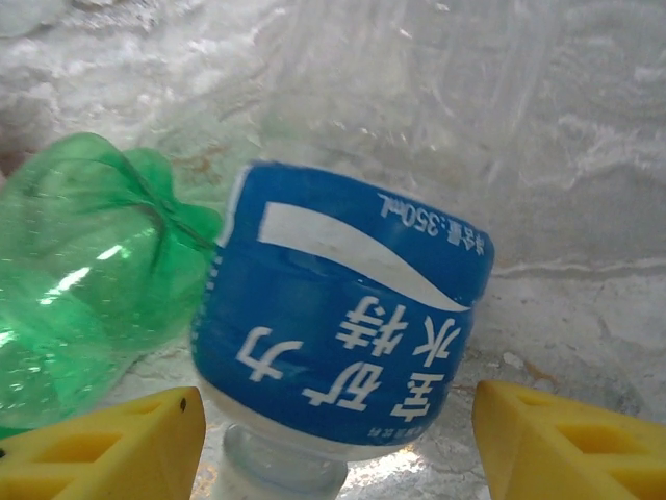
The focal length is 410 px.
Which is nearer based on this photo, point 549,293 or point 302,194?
point 302,194

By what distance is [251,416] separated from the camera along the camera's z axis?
0.077 m

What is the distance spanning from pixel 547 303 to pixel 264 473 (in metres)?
0.090

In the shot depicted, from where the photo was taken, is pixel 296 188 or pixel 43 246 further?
pixel 43 246

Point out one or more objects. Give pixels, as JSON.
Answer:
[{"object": "clear blue-labelled bottle", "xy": [343, 332]}]

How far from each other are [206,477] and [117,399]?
0.149 feet

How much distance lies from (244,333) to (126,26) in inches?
5.93

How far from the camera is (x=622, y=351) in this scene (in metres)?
0.113

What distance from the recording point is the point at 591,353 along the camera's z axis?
115 millimetres

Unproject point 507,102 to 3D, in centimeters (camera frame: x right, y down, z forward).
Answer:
(5.3, -4.5, 12.4)

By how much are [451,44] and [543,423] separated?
113 millimetres

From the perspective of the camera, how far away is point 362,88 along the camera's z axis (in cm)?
13.6

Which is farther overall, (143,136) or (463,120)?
(143,136)

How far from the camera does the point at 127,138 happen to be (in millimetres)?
158

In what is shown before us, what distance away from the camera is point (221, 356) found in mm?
78

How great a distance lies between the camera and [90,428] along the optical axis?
71mm

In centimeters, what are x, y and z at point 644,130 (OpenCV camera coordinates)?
(8.8, -3.4, 11.5)

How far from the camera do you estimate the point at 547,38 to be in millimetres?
122
